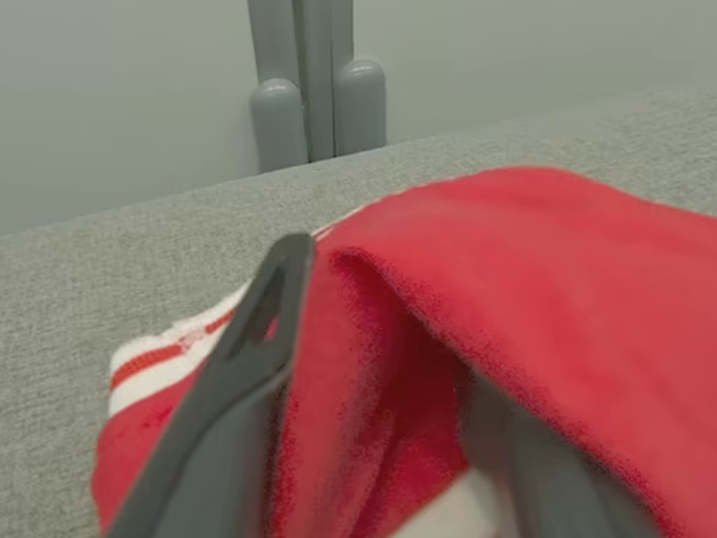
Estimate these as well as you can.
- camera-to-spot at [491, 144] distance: 29.2 cm
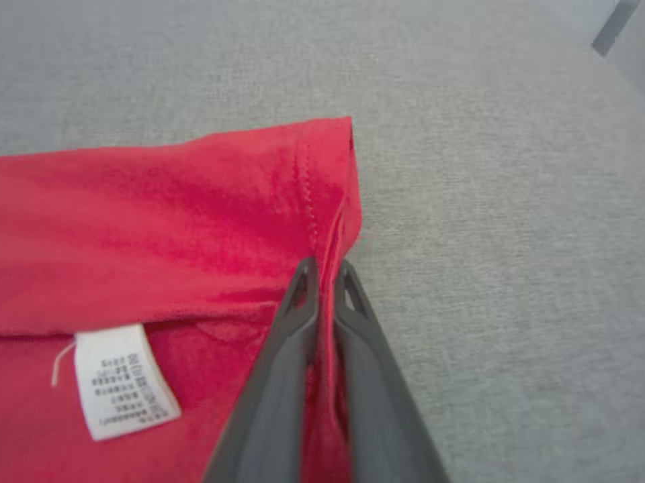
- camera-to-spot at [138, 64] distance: 18.6 cm
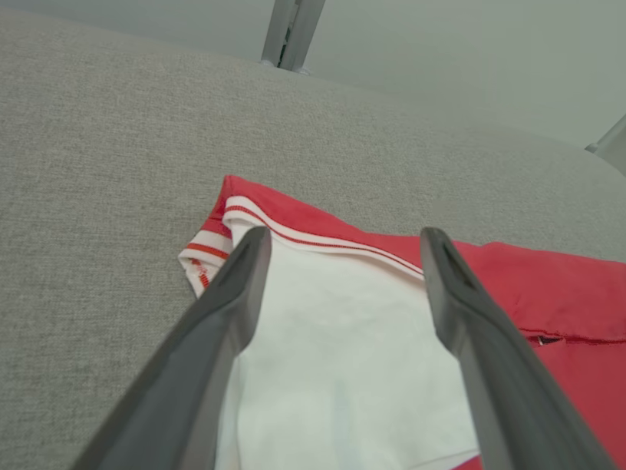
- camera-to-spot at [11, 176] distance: 18.9 cm
